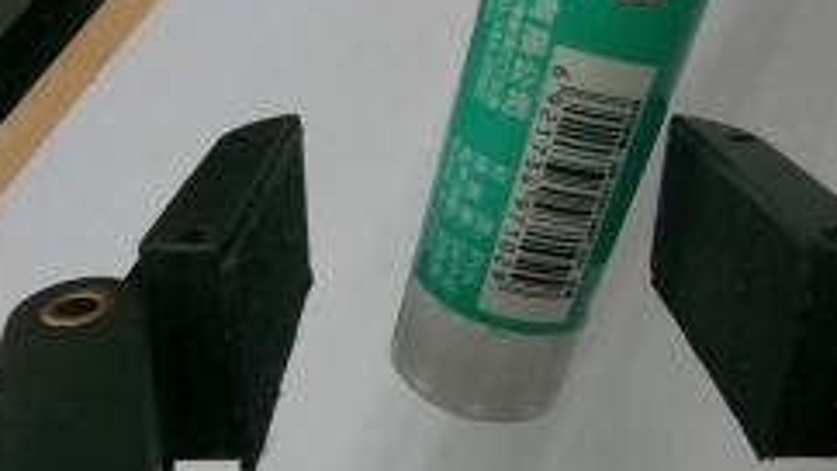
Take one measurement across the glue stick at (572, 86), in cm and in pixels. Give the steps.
Actual span ≈ 2.7 cm
Edges: (467, 49), (665, 120)
Span in pixels = √((665 − 467)² + (120 − 49)²) = 210 px
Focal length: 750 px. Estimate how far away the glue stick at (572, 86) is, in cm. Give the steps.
Distance from the camera = focal length × actual span ÷ span in pixels = 750 × 2.7 ÷ 210 = 9.6 cm
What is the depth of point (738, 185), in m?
0.09
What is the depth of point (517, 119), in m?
0.09
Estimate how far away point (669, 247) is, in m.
0.11
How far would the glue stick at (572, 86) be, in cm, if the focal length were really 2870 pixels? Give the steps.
Distance from the camera = focal length × actual span ÷ span in pixels = 2870 × 2.7 ÷ 210 = 36.9 cm
